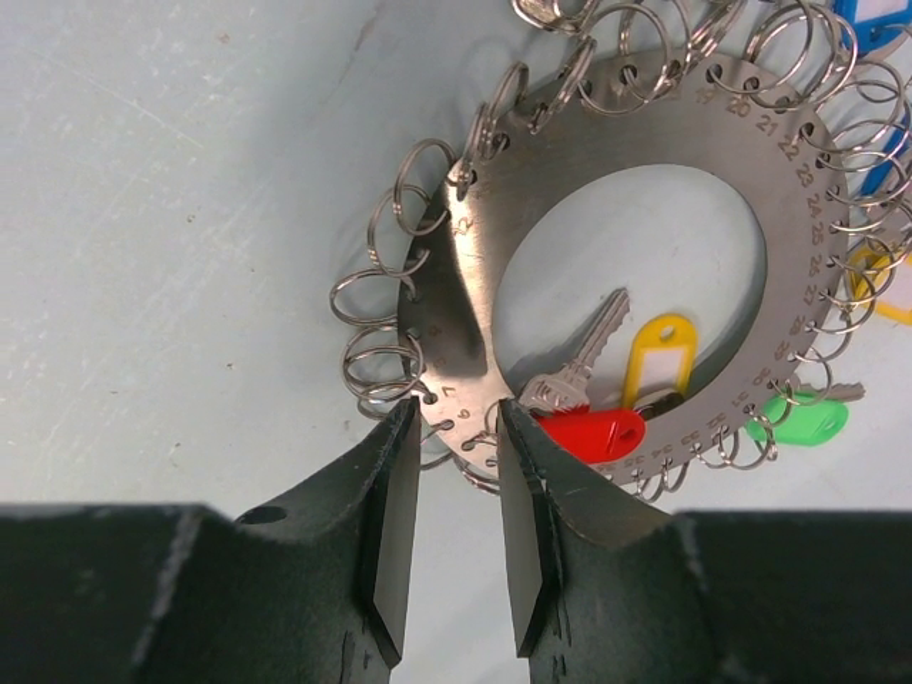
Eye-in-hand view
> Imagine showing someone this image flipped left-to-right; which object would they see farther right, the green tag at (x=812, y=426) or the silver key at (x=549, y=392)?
the silver key
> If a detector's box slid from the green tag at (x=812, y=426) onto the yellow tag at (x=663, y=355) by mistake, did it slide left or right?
left
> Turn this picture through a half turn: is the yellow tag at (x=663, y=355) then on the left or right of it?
left
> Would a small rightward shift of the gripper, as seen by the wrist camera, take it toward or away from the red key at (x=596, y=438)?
toward
